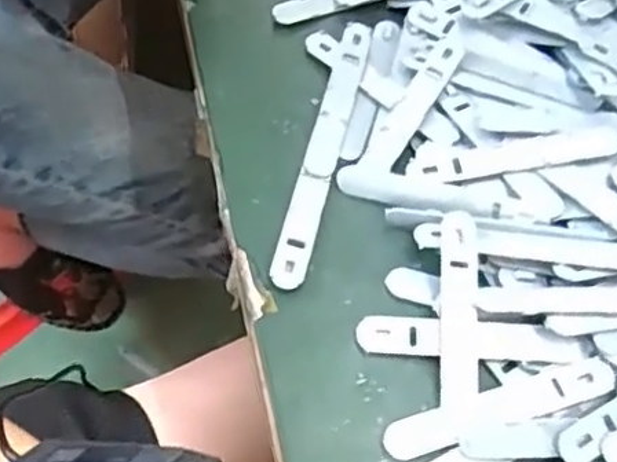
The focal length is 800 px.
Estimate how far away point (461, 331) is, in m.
0.333
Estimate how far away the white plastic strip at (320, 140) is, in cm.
39.0
